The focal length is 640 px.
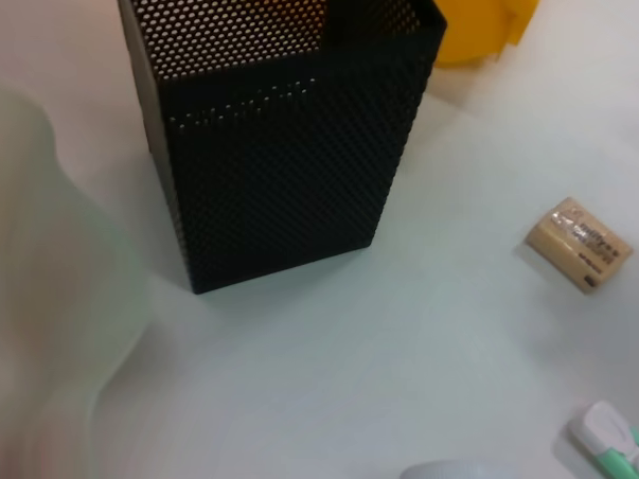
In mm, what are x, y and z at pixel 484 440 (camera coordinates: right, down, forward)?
(56, 68, 220)

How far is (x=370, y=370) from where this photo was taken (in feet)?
0.746

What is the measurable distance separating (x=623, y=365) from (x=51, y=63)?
0.859 feet

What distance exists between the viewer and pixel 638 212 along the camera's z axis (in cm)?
27.4

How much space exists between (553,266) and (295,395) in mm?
115

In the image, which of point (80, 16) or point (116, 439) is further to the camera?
point (80, 16)

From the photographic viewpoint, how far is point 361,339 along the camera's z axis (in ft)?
0.764

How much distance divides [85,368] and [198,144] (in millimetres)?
64

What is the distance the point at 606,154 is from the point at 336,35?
13.8cm

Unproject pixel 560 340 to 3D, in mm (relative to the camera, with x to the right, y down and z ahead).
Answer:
(88, 37, 241)

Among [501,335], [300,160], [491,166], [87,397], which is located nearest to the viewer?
[87,397]

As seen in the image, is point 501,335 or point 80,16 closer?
point 501,335

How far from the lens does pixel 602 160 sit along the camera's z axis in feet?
0.938

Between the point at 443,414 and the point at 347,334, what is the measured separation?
0.140 ft

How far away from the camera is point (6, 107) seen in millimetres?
201

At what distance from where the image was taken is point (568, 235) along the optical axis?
9.82 inches

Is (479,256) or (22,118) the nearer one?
(22,118)

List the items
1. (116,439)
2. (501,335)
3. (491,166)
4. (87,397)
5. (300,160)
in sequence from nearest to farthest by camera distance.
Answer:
(87,397) < (300,160) < (116,439) < (501,335) < (491,166)

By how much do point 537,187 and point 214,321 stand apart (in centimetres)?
14.6

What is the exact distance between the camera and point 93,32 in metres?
0.294

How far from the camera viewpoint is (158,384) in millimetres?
217

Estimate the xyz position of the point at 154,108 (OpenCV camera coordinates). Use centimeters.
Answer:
(-4.3, -3.4, 16.6)

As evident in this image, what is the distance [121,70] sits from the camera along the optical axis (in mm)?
284
